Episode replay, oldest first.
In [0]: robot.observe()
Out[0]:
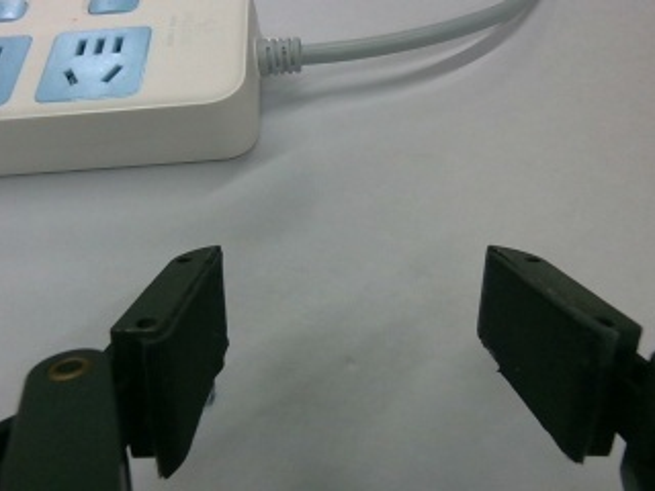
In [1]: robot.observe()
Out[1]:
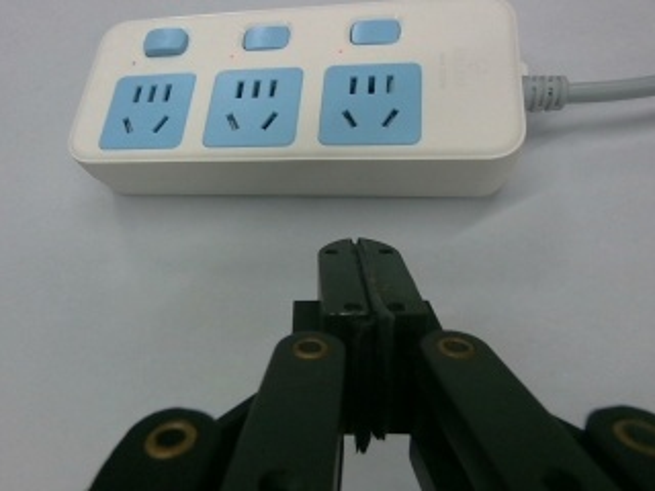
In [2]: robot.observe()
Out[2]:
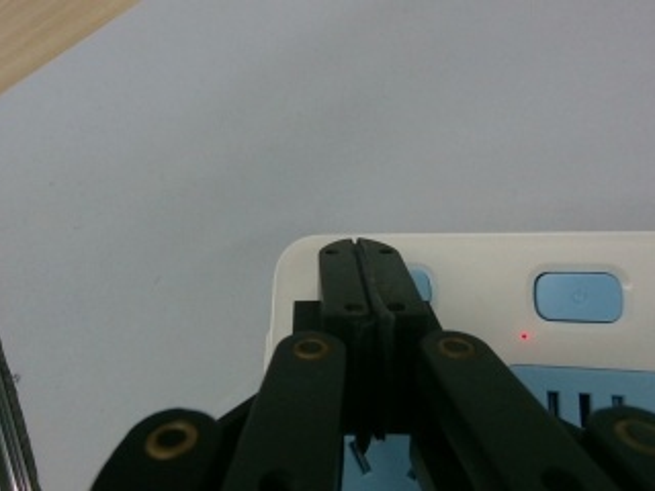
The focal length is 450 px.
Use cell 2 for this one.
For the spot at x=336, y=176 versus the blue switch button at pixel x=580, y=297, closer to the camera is the blue switch button at pixel x=580, y=297.
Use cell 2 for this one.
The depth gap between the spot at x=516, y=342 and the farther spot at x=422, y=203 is 0.043 metres.
